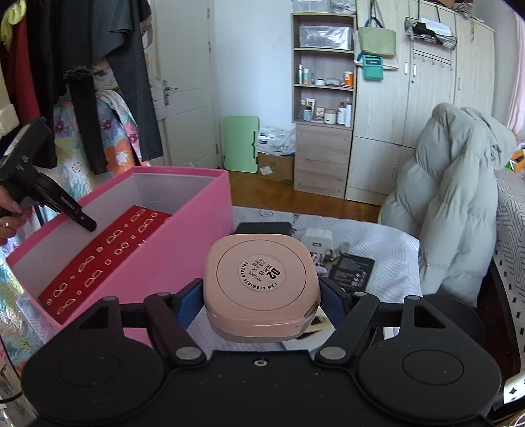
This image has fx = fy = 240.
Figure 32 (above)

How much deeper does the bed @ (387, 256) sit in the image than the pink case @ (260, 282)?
196 mm.

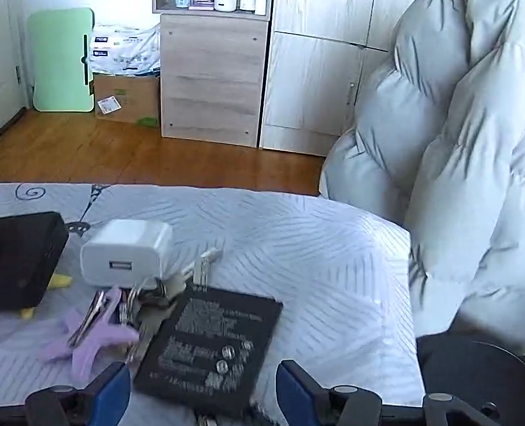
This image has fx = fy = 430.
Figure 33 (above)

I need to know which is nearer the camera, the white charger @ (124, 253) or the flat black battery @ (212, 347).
The flat black battery.

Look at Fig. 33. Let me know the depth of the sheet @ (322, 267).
243 mm.

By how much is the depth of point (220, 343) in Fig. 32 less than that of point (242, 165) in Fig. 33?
1589 mm.

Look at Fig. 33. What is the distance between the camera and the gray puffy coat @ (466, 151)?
526 mm.

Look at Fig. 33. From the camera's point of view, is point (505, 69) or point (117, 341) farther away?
Point (505, 69).

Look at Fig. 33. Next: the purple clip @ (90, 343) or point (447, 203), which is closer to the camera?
The purple clip @ (90, 343).

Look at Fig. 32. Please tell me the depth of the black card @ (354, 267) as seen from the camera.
286 mm.

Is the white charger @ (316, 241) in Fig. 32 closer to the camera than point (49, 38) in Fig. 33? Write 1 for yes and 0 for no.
1

